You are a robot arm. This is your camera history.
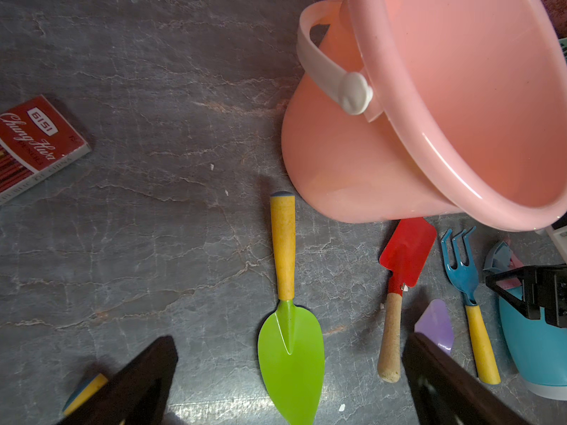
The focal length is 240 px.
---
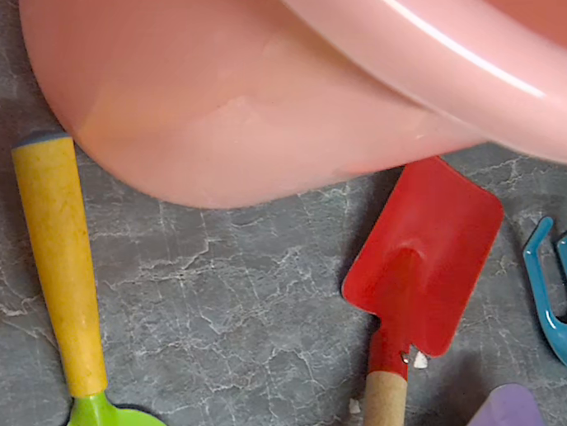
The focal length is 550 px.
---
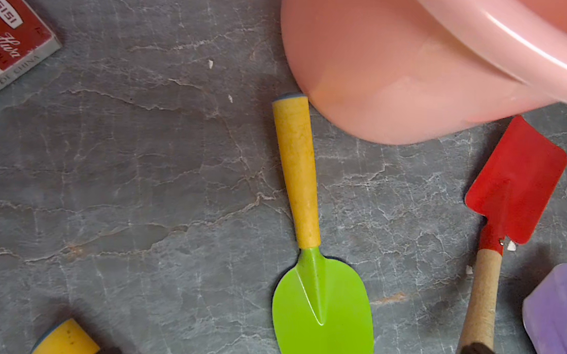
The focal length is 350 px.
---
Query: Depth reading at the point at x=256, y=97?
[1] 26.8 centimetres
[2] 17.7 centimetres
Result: [1]
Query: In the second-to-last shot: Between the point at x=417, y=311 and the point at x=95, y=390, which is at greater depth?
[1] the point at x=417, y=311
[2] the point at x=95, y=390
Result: [1]
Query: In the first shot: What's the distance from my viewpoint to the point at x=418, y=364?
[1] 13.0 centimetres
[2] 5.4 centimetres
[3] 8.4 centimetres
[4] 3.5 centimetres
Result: [3]
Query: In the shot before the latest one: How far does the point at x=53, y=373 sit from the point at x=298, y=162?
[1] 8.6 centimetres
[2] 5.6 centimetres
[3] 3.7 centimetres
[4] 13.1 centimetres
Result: [4]
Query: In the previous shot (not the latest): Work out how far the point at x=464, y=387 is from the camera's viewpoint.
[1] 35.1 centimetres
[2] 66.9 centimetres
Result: [1]
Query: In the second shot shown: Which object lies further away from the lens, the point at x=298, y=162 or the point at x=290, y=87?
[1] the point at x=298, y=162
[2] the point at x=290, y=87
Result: [1]
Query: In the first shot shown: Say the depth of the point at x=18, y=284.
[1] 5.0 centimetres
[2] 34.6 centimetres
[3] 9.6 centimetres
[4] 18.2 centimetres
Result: [4]
